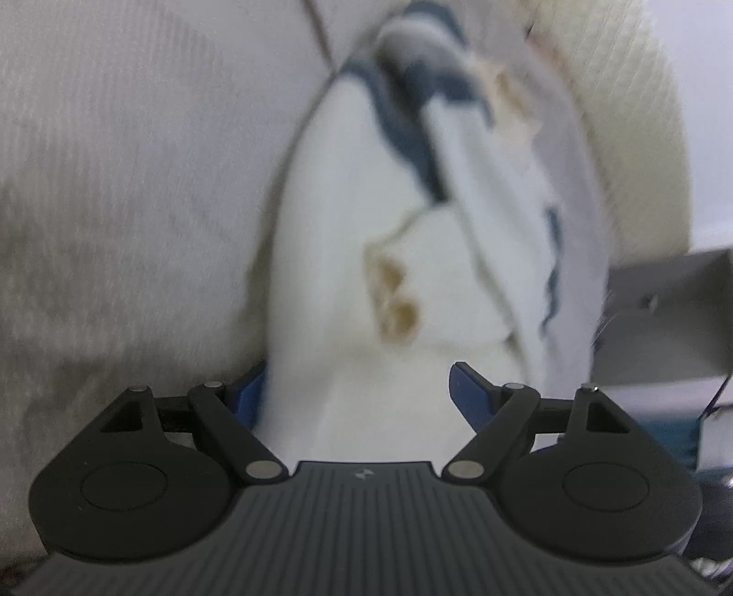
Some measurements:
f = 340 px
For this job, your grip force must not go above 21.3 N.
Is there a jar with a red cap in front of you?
No, there isn't one.

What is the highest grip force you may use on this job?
The highest grip force I may use is 21.3 N.

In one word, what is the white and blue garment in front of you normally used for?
Wearing

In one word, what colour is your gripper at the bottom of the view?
Black

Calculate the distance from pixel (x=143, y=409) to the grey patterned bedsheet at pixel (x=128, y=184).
About 0.101 meters.

